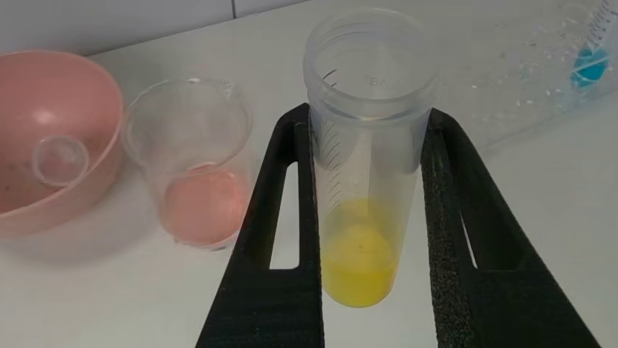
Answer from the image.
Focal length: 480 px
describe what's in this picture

A black two-fingered gripper holds a clear tube of yellow liquid over a white surface, with a clear cup of pinkish liquid and a pink bowl to the left and a clear plastic item with something blue at the upper right.

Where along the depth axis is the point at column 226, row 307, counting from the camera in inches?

3.0 inches

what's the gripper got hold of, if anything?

a clear plastic tube with yellow liquid

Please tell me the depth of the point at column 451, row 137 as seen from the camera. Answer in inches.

4.4 inches

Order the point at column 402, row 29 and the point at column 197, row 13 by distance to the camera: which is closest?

the point at column 402, row 29

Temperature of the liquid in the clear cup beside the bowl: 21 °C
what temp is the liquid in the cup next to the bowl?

21 °C

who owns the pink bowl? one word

Unknown

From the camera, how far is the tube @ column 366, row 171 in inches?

4.6 inches

